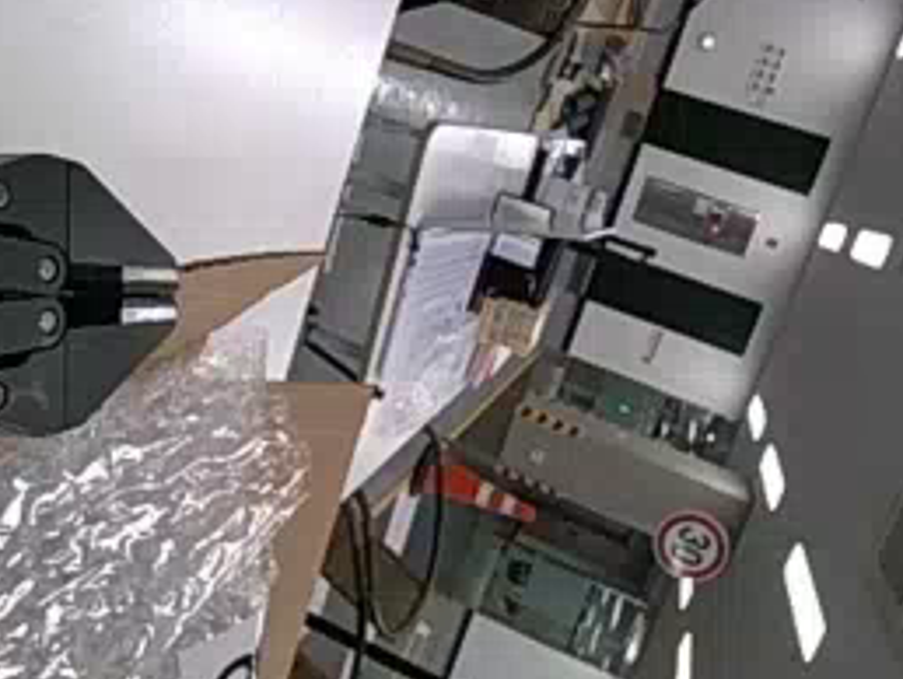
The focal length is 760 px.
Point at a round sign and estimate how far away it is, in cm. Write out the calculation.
Pixel: (694, 551)
Opposite edges: (656, 546), (726, 546)
Size in pixels = 726 - 656 = 70 px
Actual size ≈ 42.7 cm
Depth = focal length * actual size / size in pixels = 760 * 42.7 / 70 = 463.6 cm
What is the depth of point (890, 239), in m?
6.42
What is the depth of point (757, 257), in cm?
976.8
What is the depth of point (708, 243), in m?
9.96
